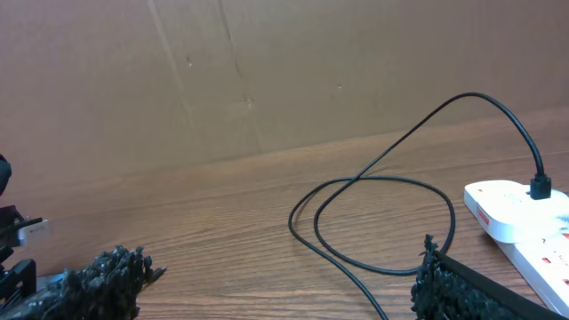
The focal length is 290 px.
Looking down the gripper's axis, how far ahead of the tips is the black plug located at <540, 185>? Use a full sentence.
Answer: Measured along the approach axis, the fingertips are short of the black plug located at <540, 185> by 15.2 centimetres.
How far is the black plug located at <540, 185> displaced sideways from the gripper fingers? Use a full sentence.
Answer: The side offset from the fingertips to the black plug located at <540, 185> works out to 22.9 centimetres to the right.
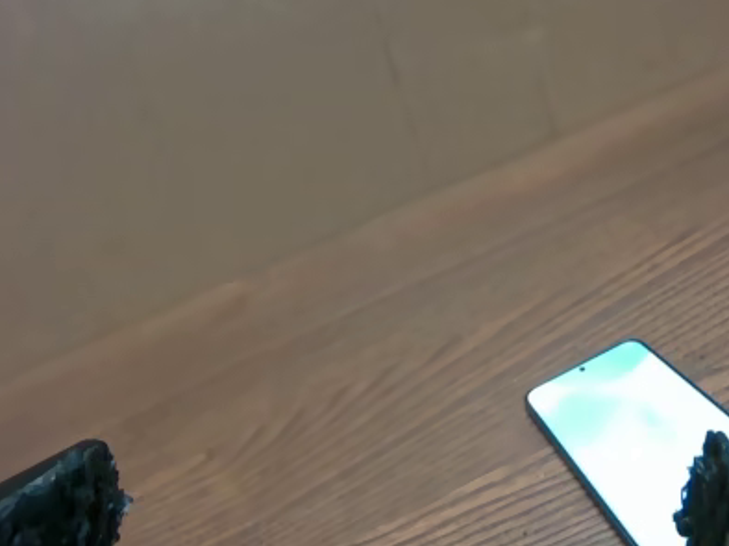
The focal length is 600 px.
Looking down the gripper's axis, how far ahead of the tips is the phone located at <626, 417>? Use a full sentence.
Answer: Measured along the approach axis, the fingertips are short of the phone by 16.2 centimetres.
How far is the phone displaced sideways from the gripper fingers? Use a full sentence.
Answer: The side offset from the fingertips to the phone works out to 10.6 centimetres to the right.
